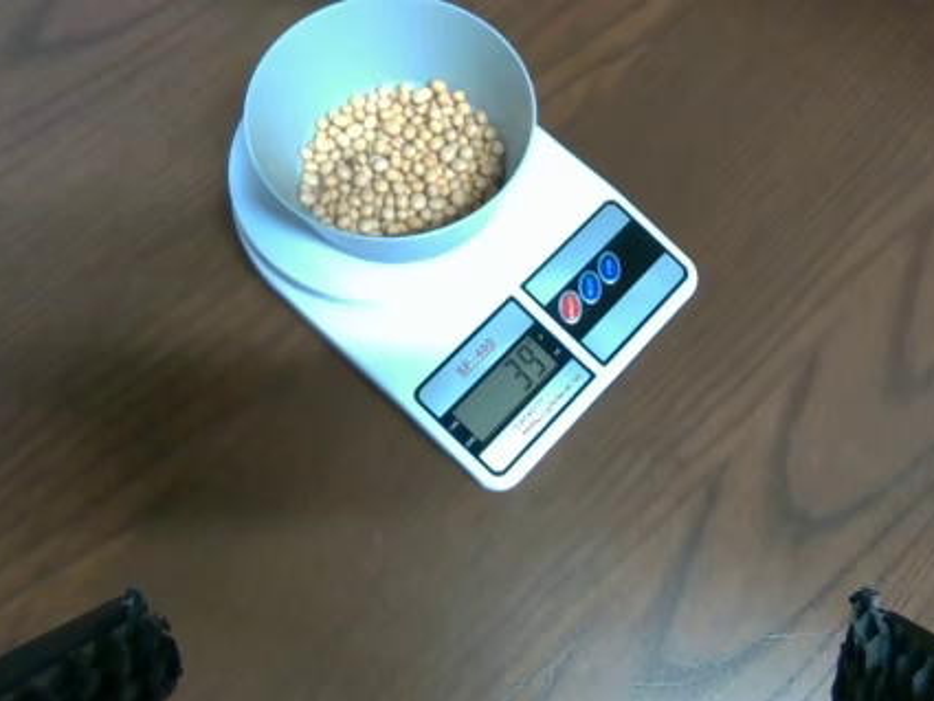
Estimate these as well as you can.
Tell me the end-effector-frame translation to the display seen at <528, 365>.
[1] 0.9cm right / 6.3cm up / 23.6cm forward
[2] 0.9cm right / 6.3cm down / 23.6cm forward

[2]

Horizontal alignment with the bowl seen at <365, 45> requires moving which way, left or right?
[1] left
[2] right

[1]

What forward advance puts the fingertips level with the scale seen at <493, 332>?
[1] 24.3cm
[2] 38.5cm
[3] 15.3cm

[1]

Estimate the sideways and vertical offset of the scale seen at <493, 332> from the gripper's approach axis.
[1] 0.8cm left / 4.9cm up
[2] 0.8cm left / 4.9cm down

[2]

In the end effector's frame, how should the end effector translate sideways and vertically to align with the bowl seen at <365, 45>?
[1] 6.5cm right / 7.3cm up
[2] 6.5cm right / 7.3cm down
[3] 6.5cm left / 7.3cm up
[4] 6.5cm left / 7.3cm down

[3]

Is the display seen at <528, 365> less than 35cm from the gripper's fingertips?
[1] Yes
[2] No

[1]

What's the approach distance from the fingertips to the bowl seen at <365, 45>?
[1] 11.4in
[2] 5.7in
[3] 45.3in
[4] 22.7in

[1]

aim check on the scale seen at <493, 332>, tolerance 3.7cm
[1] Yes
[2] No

[2]

